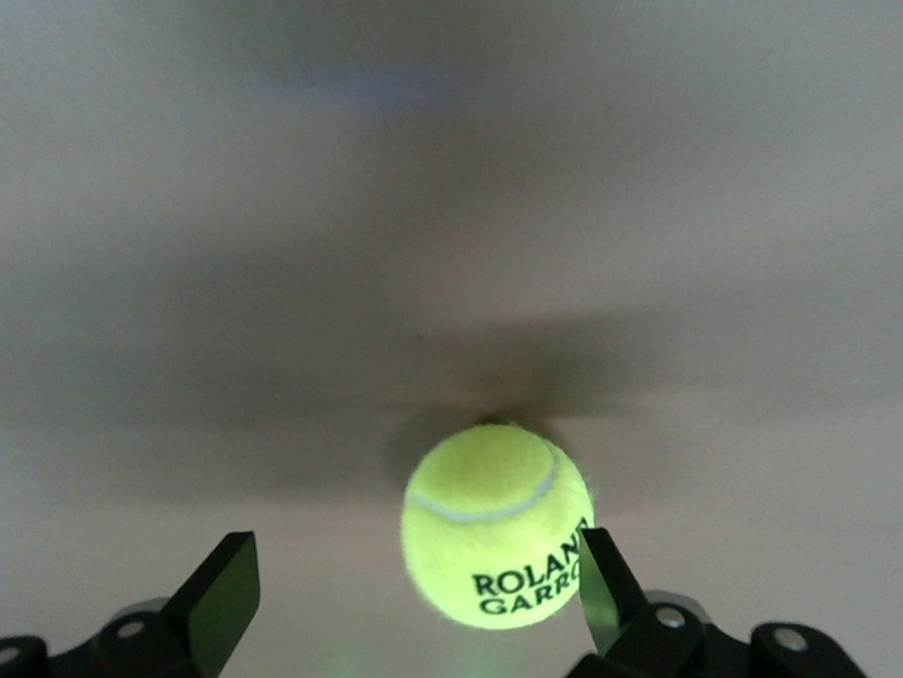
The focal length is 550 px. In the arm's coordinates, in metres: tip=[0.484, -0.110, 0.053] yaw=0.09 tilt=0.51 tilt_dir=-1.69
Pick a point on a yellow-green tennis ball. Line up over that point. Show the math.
Yellow-green tennis ball: pixel (497, 512)
Going straight down, the gripper lands at: (418, 540)
Error right in the picture ≈ 0.023 m
Error up in the picture ≈ 0.016 m
Picture right, in the arm's axes = (cos(yaw), sin(yaw)) = (cos(0.09), sin(0.09)) = (0.996, 0.090)
Picture up, in the arm's axes = (-sin(yaw), cos(yaw)) = (-0.090, 0.996)
Move = error right × picture right + error up × picture up = 0.023 × (0.996, 0.090) + 0.016 × (-0.090, 0.996) = (0.021, 0.018) m
Target = tip + move = (0.484, -0.110) + (0.021, 0.018) = (0.505, -0.092) m
Distance to move = √(0.021² + 0.018²) = 0.028 m
Lined up to begin with (within 0.02 m)? 0.028 ≥ 0.02, so no
